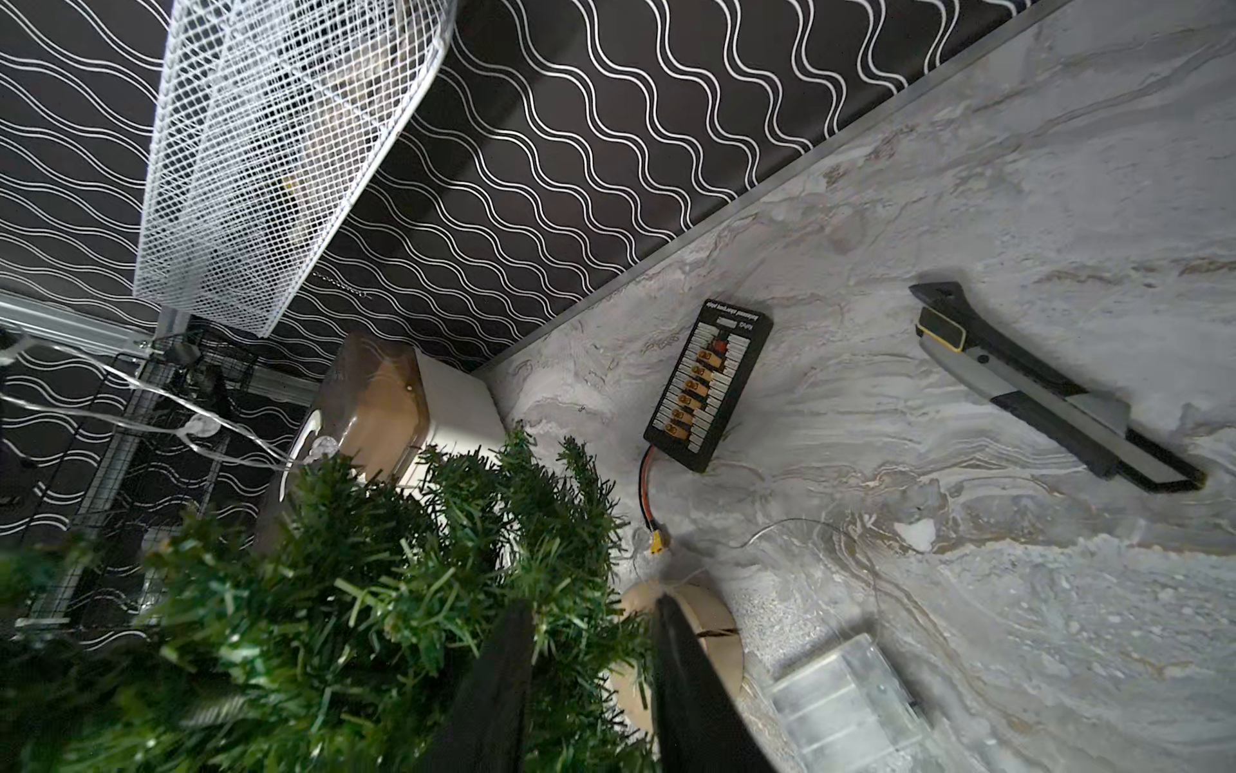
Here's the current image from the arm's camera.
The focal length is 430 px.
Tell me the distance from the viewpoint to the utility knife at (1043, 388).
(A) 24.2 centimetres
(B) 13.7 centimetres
(A) 24.2 centimetres
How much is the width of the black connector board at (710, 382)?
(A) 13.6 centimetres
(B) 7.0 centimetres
(B) 7.0 centimetres
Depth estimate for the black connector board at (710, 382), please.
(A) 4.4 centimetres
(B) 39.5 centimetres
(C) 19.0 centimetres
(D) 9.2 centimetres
(B) 39.5 centimetres
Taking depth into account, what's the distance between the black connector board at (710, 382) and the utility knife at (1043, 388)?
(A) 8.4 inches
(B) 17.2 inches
(A) 8.4 inches
